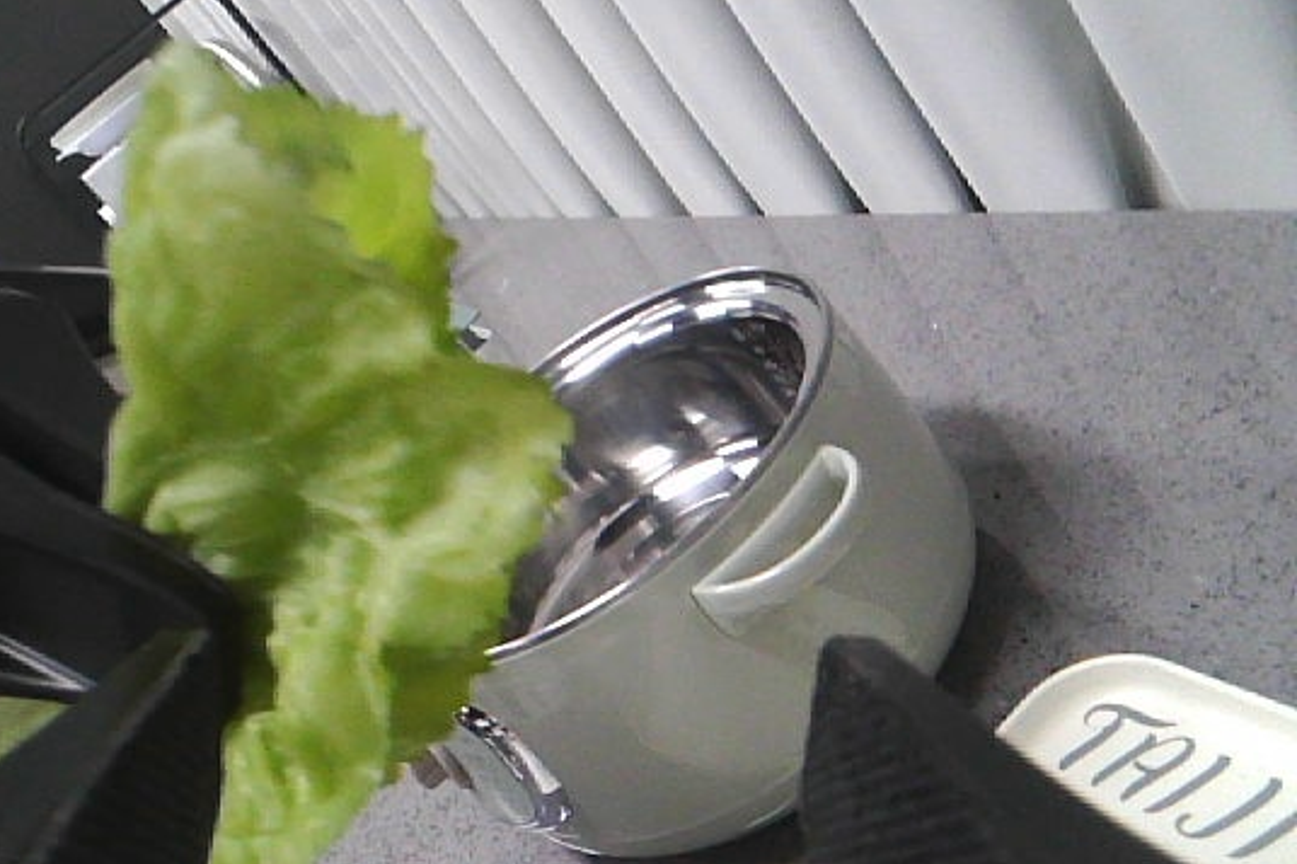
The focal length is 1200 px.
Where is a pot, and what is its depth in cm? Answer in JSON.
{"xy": [761, 507], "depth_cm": 41.2}
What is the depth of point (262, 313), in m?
0.140
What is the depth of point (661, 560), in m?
0.411
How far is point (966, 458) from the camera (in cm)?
58.7
